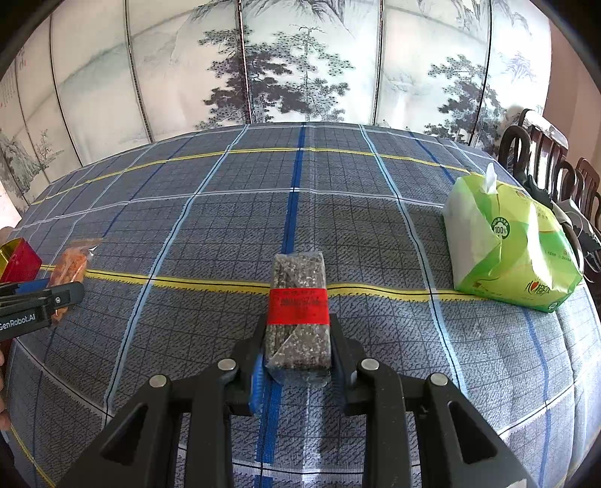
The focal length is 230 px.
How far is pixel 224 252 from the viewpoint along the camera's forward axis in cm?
16.7

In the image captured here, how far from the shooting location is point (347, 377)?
7.2 cm

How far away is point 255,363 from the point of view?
0.078m

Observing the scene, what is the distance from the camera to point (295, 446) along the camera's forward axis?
8.3 cm

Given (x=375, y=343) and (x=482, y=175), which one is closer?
(x=375, y=343)

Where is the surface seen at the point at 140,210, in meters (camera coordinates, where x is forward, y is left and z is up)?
(0.214, 0.176, 0.056)

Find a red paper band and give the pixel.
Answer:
[298,304]

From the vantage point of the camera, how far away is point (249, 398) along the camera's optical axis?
64mm

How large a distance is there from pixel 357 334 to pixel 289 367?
55mm

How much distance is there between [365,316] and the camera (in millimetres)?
130

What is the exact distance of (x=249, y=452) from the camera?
0.081 meters

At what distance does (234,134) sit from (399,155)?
0.271 metres

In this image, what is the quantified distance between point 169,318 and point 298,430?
0.343ft

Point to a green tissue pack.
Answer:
(511, 247)

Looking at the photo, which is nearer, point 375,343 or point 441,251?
point 375,343

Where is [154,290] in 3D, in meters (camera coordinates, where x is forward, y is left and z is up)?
(0.146, 0.103, -0.023)

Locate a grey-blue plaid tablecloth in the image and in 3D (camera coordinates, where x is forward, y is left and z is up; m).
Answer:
(375, 233), at (0.177, -0.064, 0.021)

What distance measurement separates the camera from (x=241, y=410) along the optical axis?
0.063 metres

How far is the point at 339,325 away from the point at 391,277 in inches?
2.69

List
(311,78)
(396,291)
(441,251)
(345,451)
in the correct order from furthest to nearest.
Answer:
(311,78) → (441,251) → (396,291) → (345,451)
